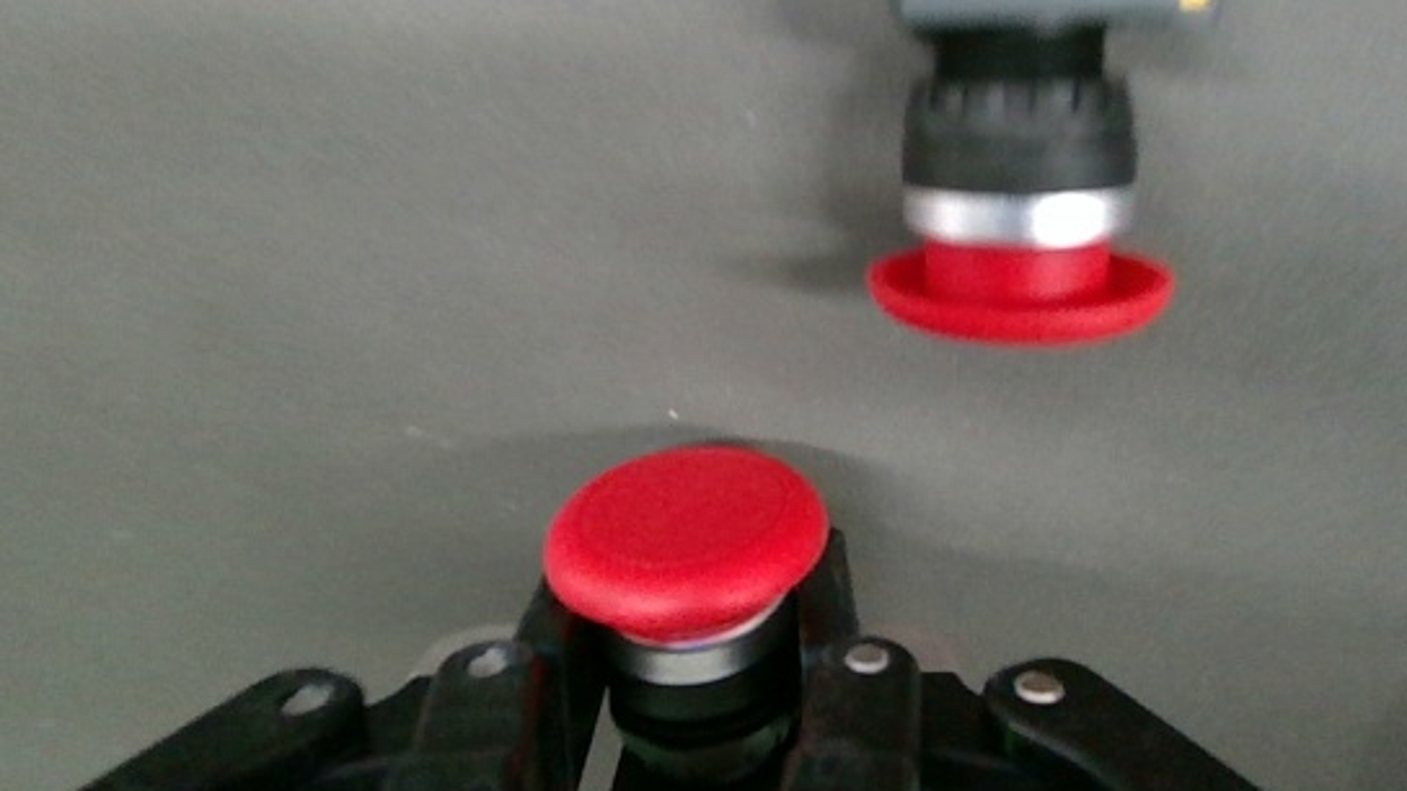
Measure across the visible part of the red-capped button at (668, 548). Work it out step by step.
Actual size ≈ 3.9 cm
Edges: (551, 588), (818, 499)
Apparent size = √((818 - 551)² + (588 - 499)²) = 281 px
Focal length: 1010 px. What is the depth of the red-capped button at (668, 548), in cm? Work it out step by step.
Depth = focal length · actual size / apparent size = 1010 · 3.9 / 281 = 14.0 cm
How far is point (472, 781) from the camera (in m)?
0.09
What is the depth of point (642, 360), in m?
0.16
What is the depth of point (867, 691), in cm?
11.2
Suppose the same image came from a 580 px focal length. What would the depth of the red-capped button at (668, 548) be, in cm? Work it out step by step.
Depth = focal length · actual size / apparent size = 580 · 3.9 / 281 = 8.0 cm
